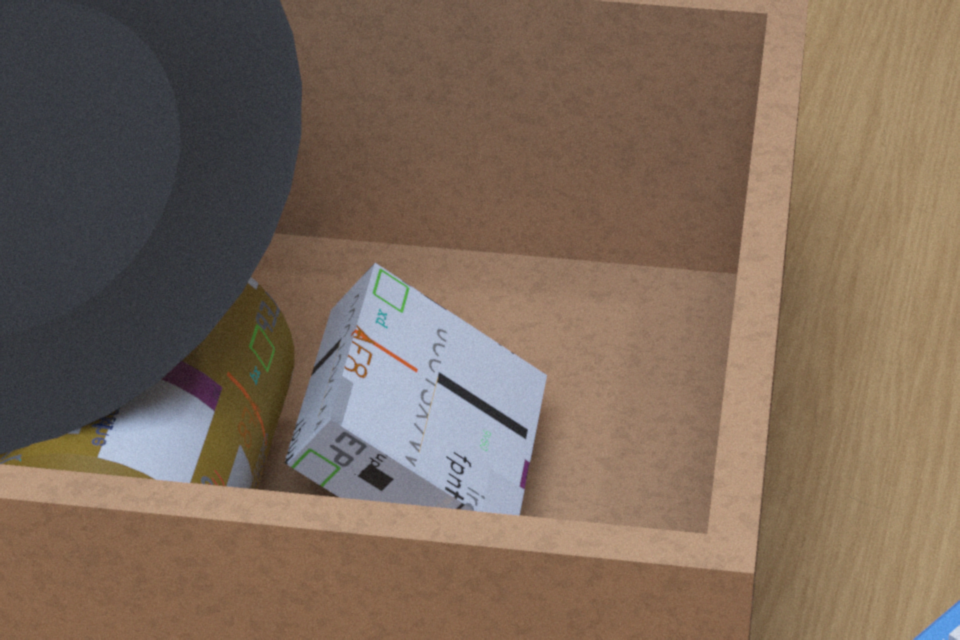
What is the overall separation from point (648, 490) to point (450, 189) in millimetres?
158

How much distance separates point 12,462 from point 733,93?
30.9cm

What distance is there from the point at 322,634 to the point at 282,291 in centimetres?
27.0

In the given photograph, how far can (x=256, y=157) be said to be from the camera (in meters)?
0.845

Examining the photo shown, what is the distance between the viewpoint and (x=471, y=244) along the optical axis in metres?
1.039

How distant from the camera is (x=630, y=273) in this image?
1.030 meters

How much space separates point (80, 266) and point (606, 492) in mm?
202

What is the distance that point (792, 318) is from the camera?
1.013 m

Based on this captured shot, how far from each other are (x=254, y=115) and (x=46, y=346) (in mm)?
98

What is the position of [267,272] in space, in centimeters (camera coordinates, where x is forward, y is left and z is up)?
(103.0, 8.1, 1.8)

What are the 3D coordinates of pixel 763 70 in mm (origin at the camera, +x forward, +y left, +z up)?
(927, -98, 86)

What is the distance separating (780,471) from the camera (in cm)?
94.6

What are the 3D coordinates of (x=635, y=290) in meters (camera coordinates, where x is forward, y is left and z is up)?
(1.022, -0.059, 0.011)

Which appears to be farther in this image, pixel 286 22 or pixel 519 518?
pixel 286 22

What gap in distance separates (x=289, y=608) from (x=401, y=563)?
0.040m

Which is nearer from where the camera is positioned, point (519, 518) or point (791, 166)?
point (519, 518)

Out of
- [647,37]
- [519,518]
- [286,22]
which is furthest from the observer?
[647,37]

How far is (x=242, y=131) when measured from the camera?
0.852 metres

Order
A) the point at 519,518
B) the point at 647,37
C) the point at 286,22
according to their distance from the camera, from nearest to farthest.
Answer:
the point at 519,518 → the point at 286,22 → the point at 647,37

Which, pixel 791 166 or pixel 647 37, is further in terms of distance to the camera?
pixel 647 37

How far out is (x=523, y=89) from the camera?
3.252ft

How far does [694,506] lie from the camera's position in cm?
92.7

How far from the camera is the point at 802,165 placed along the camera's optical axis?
3.579 ft
